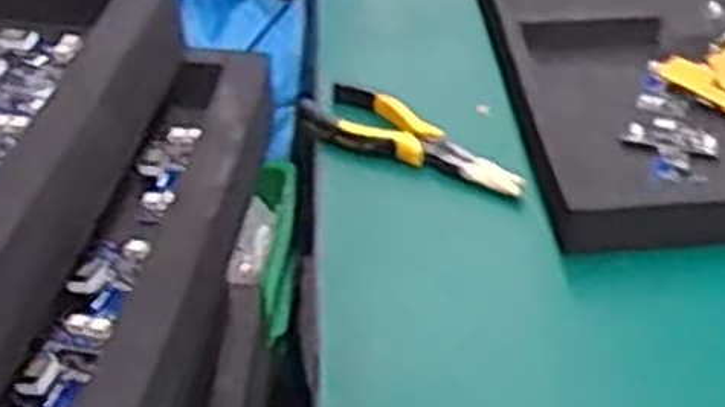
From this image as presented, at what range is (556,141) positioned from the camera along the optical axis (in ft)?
2.265

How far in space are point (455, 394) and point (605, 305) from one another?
0.104 metres

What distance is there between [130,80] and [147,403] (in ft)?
0.434

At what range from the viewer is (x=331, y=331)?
57.2 cm

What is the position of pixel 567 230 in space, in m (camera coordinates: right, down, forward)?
(0.114, 0.015, 0.604)

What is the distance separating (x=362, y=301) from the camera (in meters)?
0.595

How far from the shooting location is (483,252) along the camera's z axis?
2.067ft

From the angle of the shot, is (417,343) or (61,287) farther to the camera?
(417,343)

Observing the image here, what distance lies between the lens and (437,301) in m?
0.602

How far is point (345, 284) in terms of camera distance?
23.68 inches

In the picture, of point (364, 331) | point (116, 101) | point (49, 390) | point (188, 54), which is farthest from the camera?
point (364, 331)

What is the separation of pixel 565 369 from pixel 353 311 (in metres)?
0.118

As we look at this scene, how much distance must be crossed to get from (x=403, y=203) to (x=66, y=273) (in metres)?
0.313

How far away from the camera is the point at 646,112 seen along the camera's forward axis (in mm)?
704

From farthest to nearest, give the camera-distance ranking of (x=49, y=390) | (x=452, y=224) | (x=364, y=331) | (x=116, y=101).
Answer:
(x=452, y=224), (x=364, y=331), (x=116, y=101), (x=49, y=390)

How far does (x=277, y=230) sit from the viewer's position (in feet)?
2.975

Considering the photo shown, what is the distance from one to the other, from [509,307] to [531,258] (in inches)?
1.44

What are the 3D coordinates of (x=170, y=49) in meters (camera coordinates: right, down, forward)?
(-0.080, -0.065, 0.455)

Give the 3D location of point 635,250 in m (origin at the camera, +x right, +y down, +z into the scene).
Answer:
(0.155, 0.027, 0.615)

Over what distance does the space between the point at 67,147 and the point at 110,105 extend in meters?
0.032

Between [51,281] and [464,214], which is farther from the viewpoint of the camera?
[464,214]

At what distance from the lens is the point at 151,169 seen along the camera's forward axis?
441 mm

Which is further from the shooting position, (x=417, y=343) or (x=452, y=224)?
(x=452, y=224)
